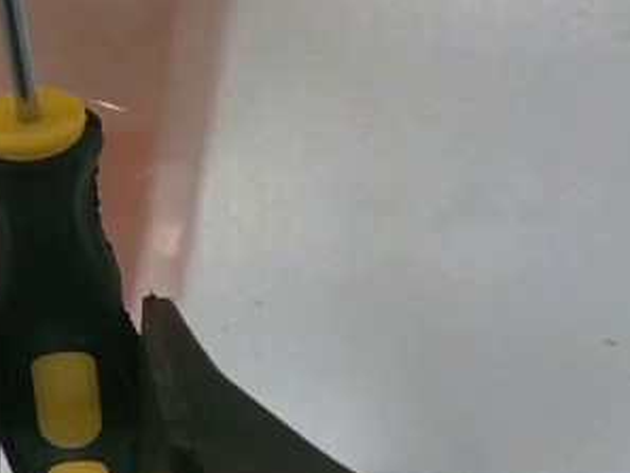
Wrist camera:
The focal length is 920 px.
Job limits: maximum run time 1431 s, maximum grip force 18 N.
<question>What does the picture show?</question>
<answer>A black and yellow screwdriver handle is at the left beside a dark gripper finger, over a plain whitish surface with a pinkish area behind the tool.</answer>
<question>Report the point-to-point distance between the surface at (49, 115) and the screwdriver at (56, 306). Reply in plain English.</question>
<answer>Looks like 1.1 inches.</answer>
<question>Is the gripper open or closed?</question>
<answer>Can't tell; only one finger is clearly visible.</answer>
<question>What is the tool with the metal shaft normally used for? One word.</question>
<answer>Screwing</answer>
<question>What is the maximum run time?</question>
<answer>The maximum run time is 1431 s.</answer>
